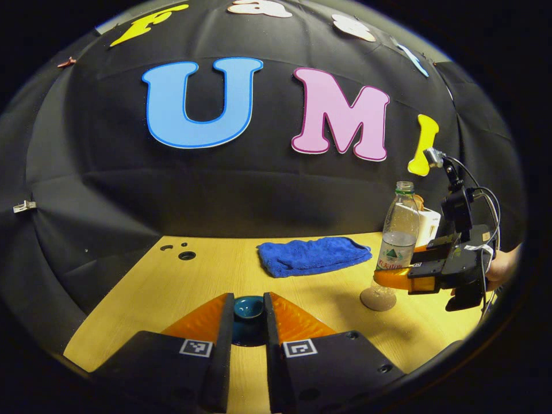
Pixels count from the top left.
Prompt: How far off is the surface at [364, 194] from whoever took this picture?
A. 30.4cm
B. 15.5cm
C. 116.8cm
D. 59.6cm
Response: D. 59.6cm

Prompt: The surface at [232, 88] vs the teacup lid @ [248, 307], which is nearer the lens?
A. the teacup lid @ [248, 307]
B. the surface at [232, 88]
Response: A. the teacup lid @ [248, 307]

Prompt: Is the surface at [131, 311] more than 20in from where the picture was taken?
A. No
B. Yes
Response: A. No

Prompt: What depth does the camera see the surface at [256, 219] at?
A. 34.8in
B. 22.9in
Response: B. 22.9in

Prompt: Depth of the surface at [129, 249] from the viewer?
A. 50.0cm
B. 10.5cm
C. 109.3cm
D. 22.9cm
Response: A. 50.0cm

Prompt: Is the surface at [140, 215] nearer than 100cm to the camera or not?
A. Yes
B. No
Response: A. Yes

